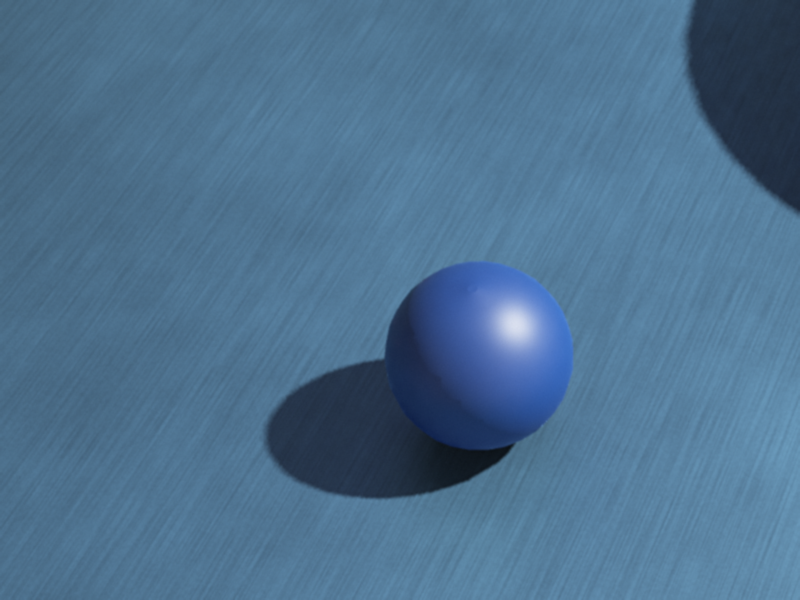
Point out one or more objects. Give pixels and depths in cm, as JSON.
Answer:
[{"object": "ball", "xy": [479, 355], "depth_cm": 39.7}]

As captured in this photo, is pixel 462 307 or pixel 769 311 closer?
pixel 462 307

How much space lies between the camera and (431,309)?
40.3 cm

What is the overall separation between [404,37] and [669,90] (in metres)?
0.07

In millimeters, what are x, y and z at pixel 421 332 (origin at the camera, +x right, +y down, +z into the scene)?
(4, 7, 402)

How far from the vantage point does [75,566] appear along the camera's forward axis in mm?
412

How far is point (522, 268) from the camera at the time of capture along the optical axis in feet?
1.52

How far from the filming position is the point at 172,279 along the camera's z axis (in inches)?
18.55

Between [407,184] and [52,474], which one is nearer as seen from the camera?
[52,474]

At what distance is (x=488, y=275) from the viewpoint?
0.41 m

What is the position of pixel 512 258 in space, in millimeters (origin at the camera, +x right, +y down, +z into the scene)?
(27, -10, 465)

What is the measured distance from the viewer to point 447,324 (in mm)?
400

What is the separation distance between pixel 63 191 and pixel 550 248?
0.411 ft

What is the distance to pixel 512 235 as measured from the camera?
0.47m

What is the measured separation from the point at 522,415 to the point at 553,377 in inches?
0.40

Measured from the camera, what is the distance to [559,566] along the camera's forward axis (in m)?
0.40

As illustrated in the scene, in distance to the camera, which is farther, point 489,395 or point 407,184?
point 407,184

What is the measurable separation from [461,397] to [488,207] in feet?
0.30
